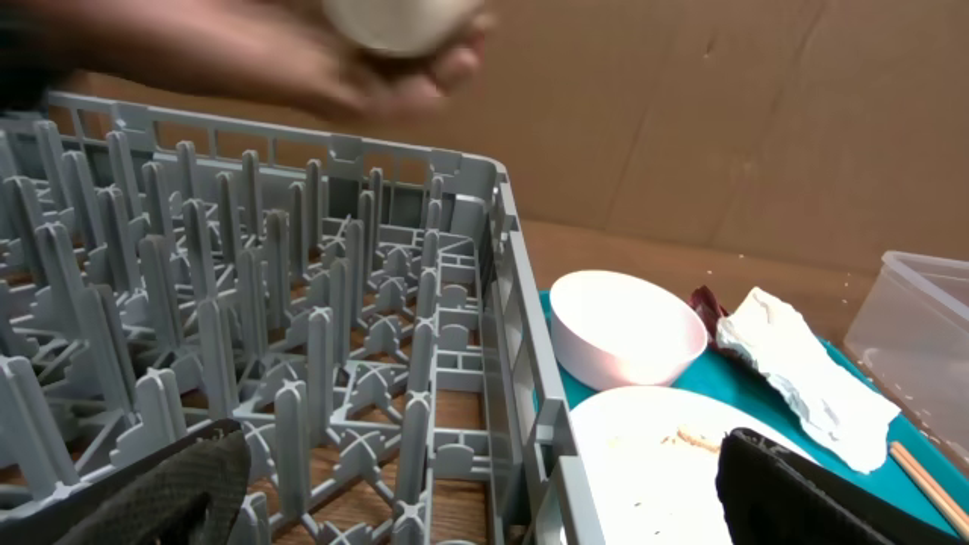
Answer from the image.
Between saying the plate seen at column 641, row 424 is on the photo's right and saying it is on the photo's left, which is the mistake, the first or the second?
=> the second
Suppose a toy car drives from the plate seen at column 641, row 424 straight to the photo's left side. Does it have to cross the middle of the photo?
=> yes
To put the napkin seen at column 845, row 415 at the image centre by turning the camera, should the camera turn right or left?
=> right
